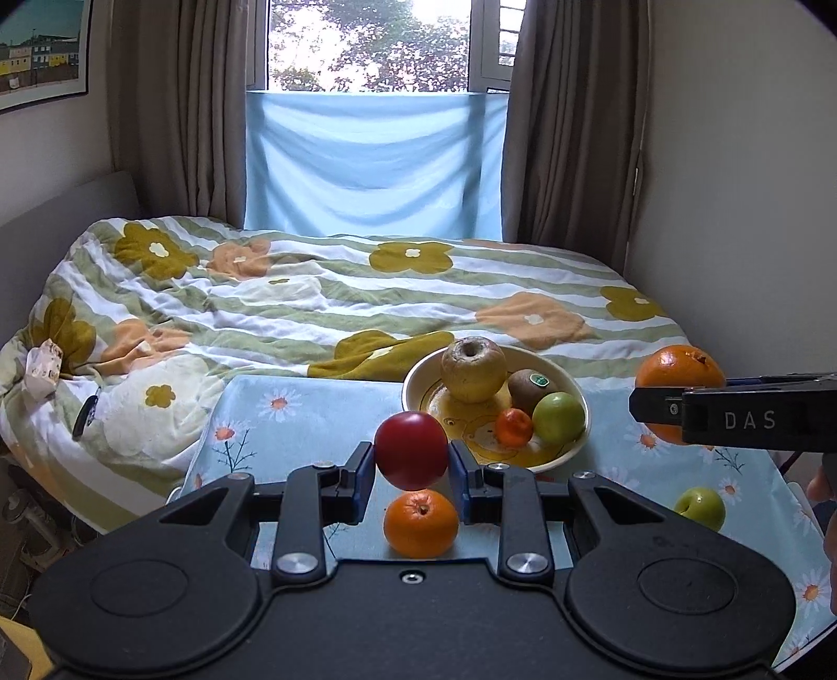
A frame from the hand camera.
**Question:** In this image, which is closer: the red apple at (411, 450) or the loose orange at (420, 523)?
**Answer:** The red apple.

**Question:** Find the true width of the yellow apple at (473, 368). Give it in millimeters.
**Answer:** 71mm.

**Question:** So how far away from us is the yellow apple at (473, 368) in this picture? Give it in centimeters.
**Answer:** 40cm.

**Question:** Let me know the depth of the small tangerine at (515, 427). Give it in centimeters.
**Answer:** 37cm.

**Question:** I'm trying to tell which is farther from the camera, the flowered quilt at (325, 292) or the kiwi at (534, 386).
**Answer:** The flowered quilt.

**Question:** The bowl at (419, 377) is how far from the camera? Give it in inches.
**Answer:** 17in.

